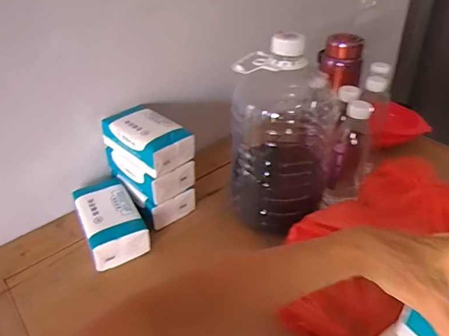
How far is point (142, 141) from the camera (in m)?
0.668
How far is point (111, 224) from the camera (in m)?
0.657
